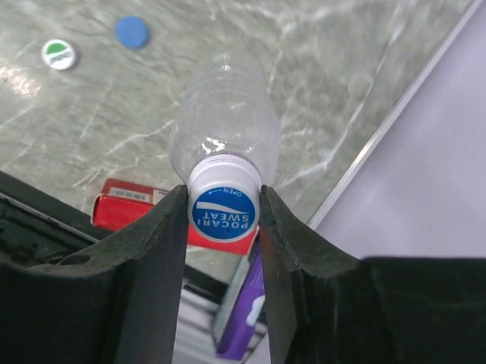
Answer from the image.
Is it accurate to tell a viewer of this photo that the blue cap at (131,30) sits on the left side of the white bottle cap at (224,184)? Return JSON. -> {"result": "yes"}
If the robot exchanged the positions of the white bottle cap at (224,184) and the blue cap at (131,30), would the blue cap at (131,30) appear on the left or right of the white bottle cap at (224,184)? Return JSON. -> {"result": "right"}
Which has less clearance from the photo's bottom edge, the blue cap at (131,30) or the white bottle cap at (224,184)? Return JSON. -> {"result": "the white bottle cap"}
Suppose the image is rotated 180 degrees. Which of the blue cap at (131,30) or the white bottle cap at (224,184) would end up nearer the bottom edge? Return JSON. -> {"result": "the blue cap"}
